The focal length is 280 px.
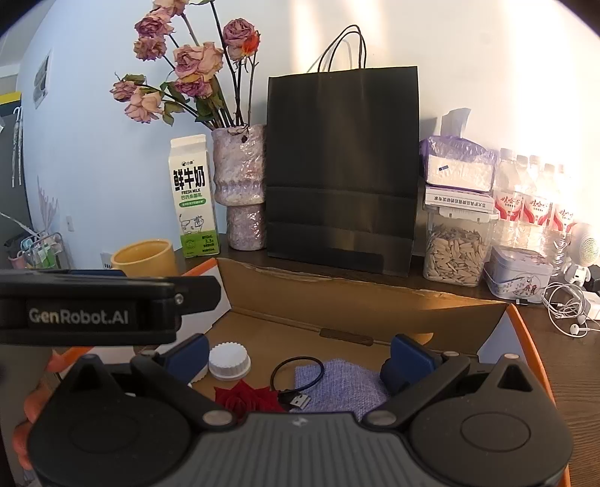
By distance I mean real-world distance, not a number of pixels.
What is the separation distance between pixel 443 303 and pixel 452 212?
6.63 inches

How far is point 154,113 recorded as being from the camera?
1.326 ft

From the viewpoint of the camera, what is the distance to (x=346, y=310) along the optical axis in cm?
28.1

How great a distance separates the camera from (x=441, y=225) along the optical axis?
1.210ft

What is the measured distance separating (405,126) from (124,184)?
0.890m

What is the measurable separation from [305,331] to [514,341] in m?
0.217

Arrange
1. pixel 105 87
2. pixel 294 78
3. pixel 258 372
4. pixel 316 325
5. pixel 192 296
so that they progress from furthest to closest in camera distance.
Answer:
pixel 105 87 > pixel 294 78 > pixel 316 325 > pixel 258 372 > pixel 192 296

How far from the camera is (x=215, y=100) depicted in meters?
0.407

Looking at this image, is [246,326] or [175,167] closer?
[246,326]

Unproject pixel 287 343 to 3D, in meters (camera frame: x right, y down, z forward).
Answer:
(-0.014, 0.077, 0.287)

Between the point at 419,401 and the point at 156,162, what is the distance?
0.851 meters

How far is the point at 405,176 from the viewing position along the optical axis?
0.365 meters

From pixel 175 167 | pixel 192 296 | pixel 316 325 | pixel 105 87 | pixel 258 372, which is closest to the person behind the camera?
pixel 192 296

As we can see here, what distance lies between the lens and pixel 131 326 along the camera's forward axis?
0.088 metres

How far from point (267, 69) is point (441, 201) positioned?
44.7 centimetres

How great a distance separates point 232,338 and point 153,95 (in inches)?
17.38

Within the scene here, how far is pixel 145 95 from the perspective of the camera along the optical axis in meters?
0.367

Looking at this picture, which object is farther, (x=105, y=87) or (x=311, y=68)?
(x=105, y=87)

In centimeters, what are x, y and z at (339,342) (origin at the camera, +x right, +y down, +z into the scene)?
(4.0, 7.7, 28.7)

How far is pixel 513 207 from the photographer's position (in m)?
0.364

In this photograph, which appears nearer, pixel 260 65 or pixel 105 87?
pixel 260 65

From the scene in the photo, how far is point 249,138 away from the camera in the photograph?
1.451 ft

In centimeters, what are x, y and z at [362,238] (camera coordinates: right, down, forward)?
(9.8, -5.1, 43.4)
